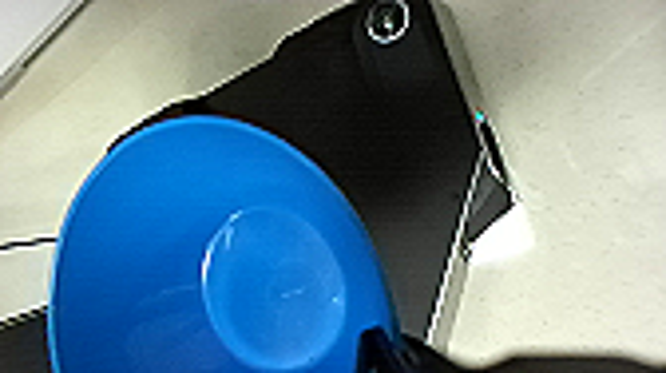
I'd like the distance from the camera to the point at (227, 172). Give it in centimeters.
approximately 17.7 cm

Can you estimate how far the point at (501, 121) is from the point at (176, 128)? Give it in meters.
approximately 0.619 m

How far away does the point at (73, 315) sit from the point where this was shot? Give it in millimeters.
approximately 168 mm

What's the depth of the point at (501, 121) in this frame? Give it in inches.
approximately 25.3 in

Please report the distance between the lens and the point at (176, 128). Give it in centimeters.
approximately 15.8 cm

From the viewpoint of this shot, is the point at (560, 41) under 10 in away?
no

